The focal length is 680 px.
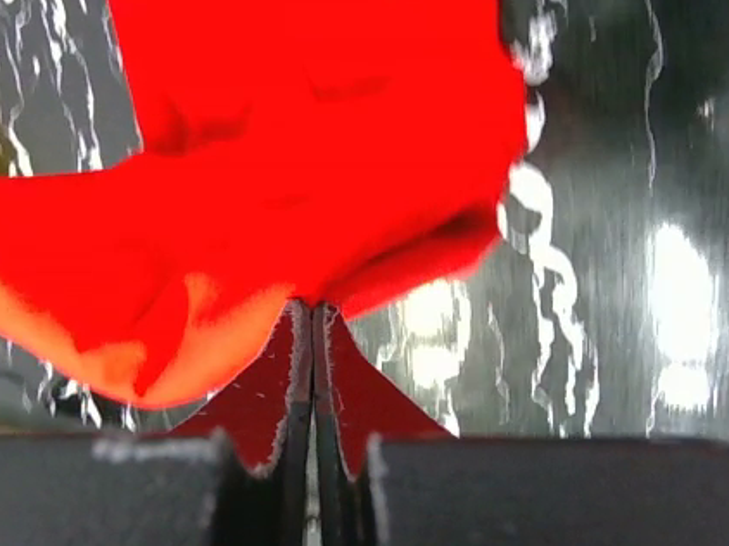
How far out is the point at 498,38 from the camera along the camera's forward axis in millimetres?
292

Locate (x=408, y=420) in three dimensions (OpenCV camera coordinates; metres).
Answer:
(0.005, 0.018, 0.087)

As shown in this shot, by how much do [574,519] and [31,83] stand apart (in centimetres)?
46.1

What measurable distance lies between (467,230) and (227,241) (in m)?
0.101

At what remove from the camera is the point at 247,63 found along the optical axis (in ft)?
1.098

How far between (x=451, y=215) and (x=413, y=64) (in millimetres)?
73

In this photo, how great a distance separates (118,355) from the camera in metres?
0.233

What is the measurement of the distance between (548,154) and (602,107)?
0.097ft

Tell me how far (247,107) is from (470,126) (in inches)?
4.61

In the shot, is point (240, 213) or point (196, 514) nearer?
point (196, 514)

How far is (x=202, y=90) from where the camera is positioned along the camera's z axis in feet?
1.148

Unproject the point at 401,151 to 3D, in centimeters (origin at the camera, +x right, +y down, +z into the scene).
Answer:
(1.6, -5.4, 29.9)

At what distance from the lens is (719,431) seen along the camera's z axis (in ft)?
1.032

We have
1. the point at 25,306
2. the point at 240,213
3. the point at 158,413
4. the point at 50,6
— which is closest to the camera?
the point at 25,306

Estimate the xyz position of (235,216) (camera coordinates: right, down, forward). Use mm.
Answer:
(-55, -24, 283)

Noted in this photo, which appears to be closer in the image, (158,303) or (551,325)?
(158,303)

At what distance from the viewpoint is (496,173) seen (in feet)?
0.995

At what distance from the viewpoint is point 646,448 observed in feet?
0.117

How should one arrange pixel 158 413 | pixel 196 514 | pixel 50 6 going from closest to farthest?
pixel 196 514 < pixel 50 6 < pixel 158 413

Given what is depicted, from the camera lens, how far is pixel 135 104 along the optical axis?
378 millimetres

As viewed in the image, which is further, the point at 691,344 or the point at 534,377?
the point at 534,377

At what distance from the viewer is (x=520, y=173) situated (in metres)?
0.311

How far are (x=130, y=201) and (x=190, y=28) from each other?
12.1 centimetres
